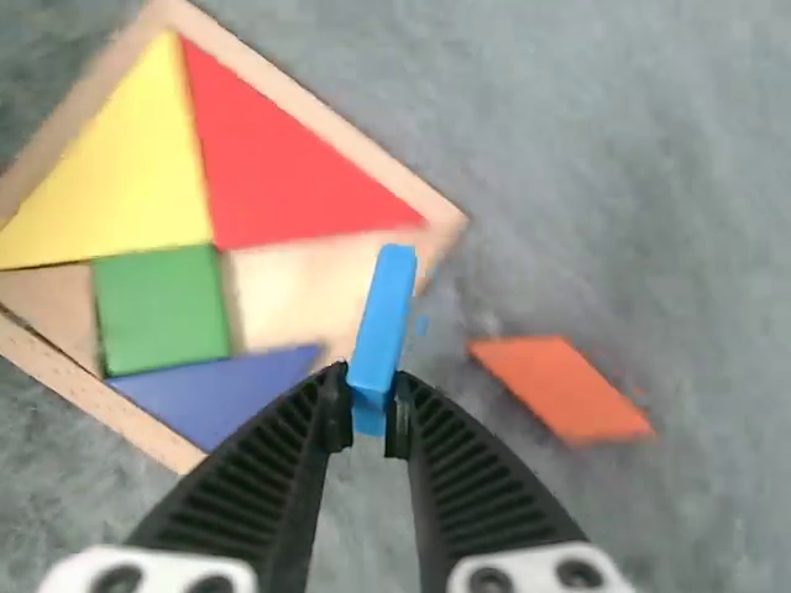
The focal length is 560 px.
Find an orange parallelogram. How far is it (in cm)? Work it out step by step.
Position in the image: (559, 387)
Edges: (535, 416), (587, 360)
Span in the image = √((587 - 535)² + (416 - 360)²) = 76 px
Physical span ≈ 2.7 cm
Distance from the camera = focal length × physical span / span in the image = 560 × 2.7 / 76 = 19.9 cm
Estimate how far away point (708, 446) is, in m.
0.208
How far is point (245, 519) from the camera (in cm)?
8.3
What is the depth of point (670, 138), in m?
0.214
